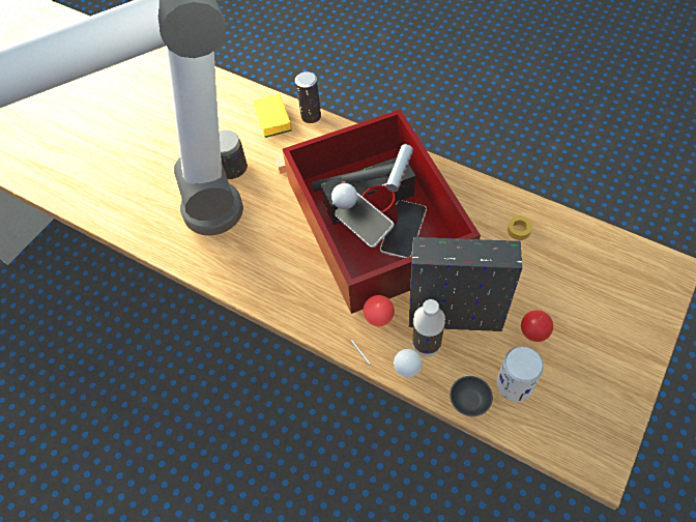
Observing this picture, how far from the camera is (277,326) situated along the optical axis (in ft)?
4.69

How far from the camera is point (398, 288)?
1427 millimetres

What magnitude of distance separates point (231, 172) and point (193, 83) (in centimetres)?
41.0

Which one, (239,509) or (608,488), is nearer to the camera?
(608,488)

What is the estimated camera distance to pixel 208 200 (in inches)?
58.00

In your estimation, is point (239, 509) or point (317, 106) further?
point (239, 509)

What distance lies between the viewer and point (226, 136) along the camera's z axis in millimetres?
1593

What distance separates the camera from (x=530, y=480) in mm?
1884

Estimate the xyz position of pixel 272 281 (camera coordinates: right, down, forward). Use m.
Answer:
(-0.167, 0.045, 1.490)

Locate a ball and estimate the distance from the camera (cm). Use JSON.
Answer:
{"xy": [344, 196], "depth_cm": 144.0}

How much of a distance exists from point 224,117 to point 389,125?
461 millimetres

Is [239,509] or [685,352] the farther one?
[685,352]

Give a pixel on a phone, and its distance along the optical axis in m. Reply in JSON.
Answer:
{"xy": [366, 222], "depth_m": 1.447}

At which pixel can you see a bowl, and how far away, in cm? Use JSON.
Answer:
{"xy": [471, 396], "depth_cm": 131.8}

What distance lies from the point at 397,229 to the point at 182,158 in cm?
49.7

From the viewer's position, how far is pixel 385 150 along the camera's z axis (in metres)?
1.67

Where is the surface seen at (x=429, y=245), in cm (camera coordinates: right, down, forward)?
(14.9, -2.8, 121.2)

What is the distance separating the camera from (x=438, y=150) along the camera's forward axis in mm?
2557

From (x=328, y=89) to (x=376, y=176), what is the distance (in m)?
1.41

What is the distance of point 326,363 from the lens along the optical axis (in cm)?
211.2
